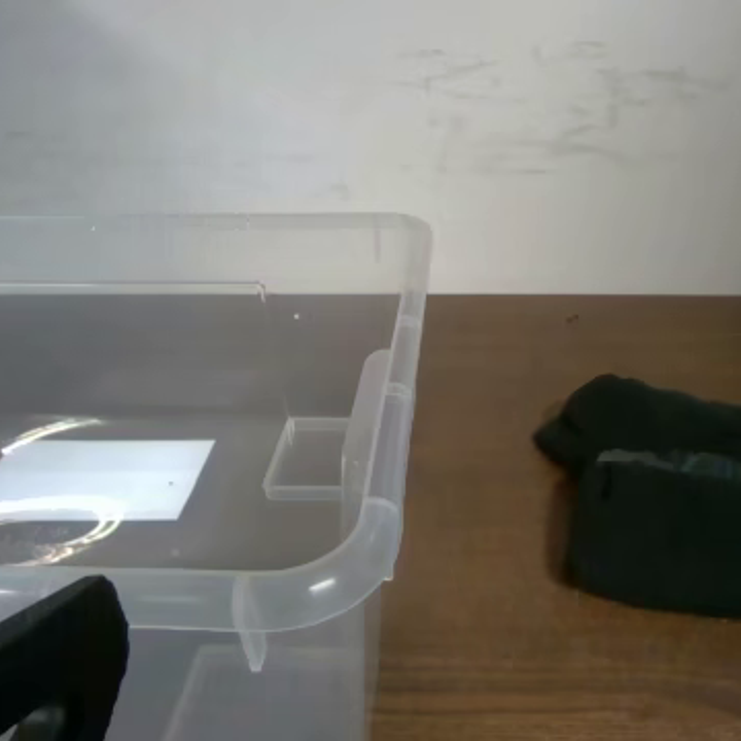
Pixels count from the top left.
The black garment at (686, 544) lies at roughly 0.31 meters from the camera.
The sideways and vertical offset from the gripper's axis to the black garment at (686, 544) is 0.11 meters to the right and 0.13 meters down.
